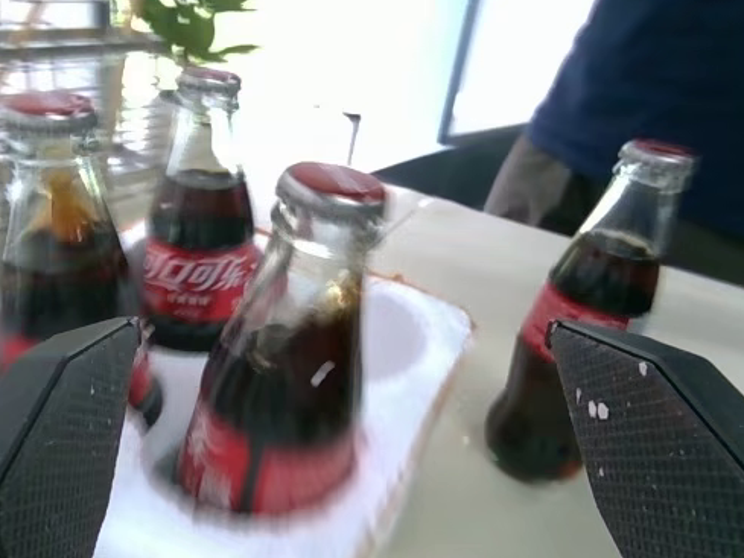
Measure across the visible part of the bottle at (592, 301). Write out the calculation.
Real size ≈ 17.6 cm
Edge pixels: (516, 476), (662, 145)
Size in the image = √((662 - 516)² + (476 - 145)²) = 362 px
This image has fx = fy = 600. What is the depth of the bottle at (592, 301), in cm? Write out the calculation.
Distance = focal length · real size / size in the image = 600 · 17.6 / 362 = 29.2 cm
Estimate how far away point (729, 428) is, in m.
0.065
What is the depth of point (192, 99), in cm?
24.4
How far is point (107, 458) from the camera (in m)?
0.087
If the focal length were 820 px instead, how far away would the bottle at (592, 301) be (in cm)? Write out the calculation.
Distance = focal length · real size / size in the image = 820 · 17.6 / 362 = 39.9 cm
